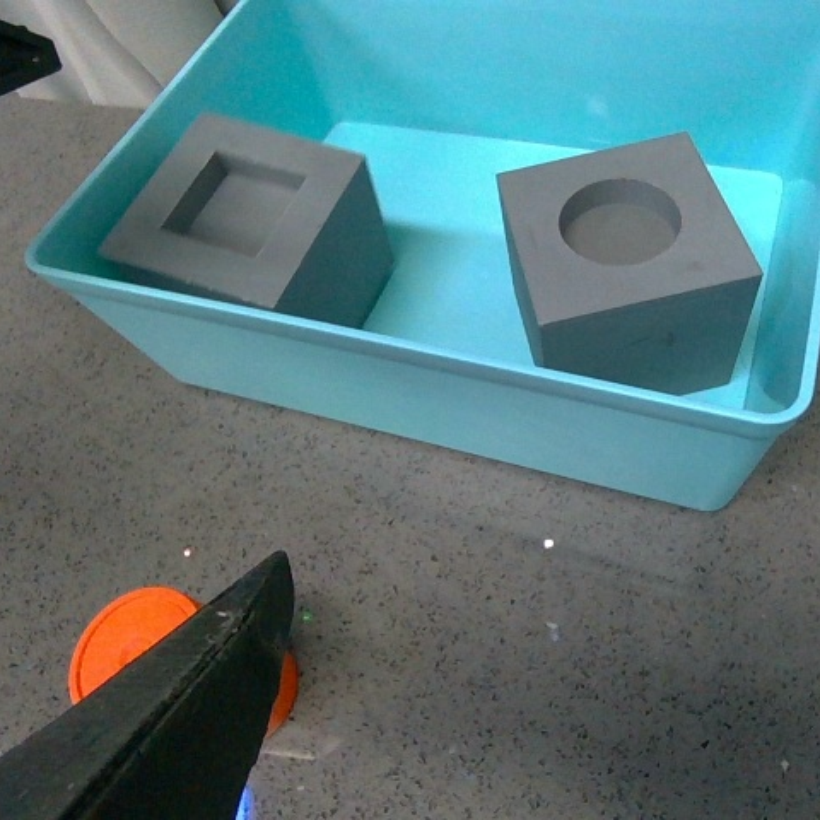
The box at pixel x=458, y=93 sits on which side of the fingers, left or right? left
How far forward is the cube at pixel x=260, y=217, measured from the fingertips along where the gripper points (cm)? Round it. approximately 25 cm
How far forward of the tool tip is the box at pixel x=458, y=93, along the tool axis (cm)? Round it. approximately 39 cm
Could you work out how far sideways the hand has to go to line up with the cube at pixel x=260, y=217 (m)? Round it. 0.12 m to the left
